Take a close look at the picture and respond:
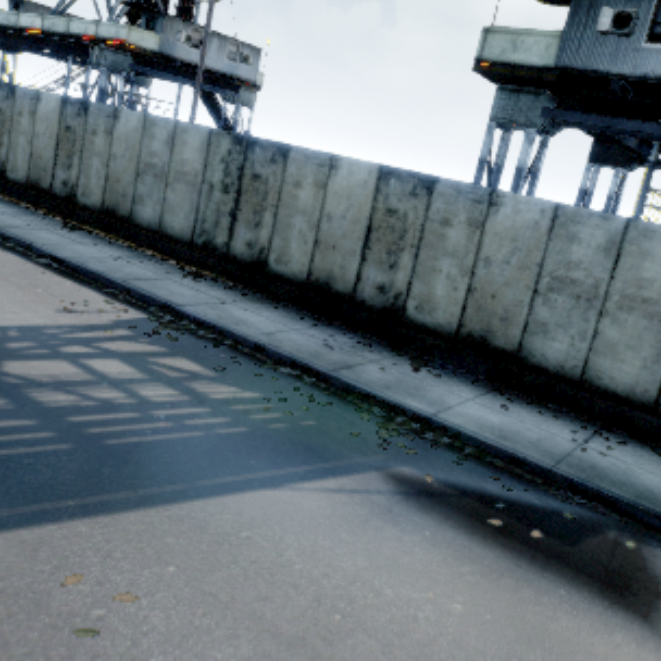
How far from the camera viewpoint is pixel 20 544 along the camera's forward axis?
5865 millimetres

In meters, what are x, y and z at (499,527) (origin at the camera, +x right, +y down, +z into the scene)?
(1.90, 2.20, 7.96)

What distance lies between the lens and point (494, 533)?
25.6 feet

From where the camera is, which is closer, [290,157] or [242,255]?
[290,157]

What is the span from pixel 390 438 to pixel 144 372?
368 centimetres

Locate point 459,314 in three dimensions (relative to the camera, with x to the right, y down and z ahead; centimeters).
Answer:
(246, -33, 1321)

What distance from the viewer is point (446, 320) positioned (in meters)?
13.4

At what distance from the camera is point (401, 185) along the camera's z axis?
1368 cm

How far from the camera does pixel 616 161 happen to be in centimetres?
2462

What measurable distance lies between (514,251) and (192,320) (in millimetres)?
6065

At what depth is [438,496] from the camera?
8.36 meters

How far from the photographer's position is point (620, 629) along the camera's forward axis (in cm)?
654

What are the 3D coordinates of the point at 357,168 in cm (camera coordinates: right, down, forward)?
(56, -337, 1422)

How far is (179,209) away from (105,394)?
9053 mm

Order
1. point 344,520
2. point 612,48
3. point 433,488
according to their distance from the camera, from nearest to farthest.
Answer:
1. point 344,520
2. point 433,488
3. point 612,48

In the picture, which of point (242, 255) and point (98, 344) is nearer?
point (98, 344)

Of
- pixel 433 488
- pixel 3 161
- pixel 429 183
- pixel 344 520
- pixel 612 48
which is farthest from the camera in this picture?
pixel 3 161

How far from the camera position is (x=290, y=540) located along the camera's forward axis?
6.79 meters

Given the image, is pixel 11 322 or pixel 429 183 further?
pixel 429 183

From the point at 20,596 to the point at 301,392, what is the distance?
5.93 metres

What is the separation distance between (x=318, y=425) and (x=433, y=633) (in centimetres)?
412

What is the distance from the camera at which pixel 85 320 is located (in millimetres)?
11992

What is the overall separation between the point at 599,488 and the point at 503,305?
4367mm
